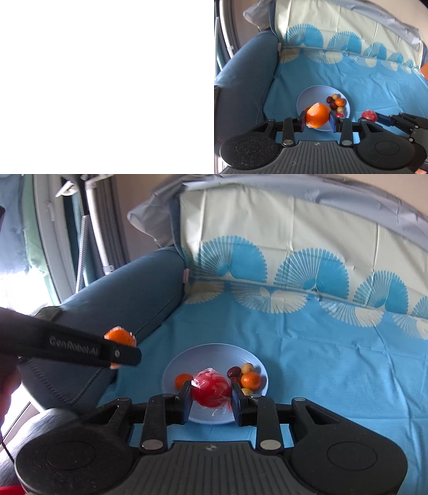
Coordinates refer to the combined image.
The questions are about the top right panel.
How much is the width of the small orange fruit at (339, 102)? -> about 3.9 centimeters
the blue cloth at (367, 85) vs the red fruit at (369, 115), which is further away -> the blue cloth
Find the distance between the pale blue plate at (307, 96) and the camera. -> about 38.4 centimeters
